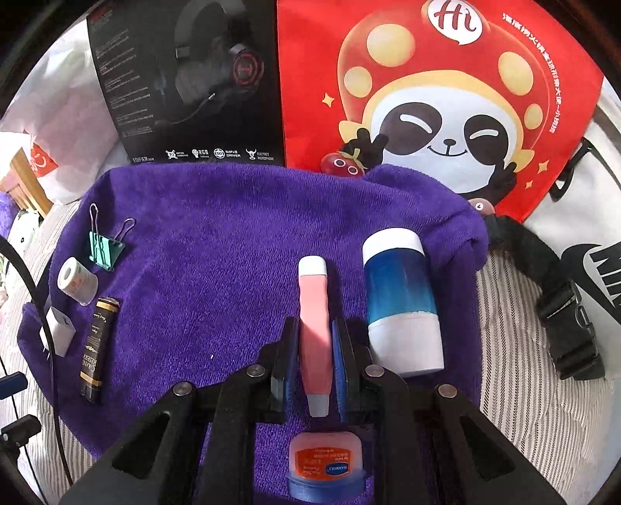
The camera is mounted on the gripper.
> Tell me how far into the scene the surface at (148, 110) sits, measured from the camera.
Roughly 15 cm from the viewpoint.
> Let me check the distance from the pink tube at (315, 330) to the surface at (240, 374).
Roughly 5 cm in a straight line.
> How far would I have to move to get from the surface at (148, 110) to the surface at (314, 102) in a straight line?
roughly 17 cm
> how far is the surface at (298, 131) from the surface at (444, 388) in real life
It comes to 17 cm.
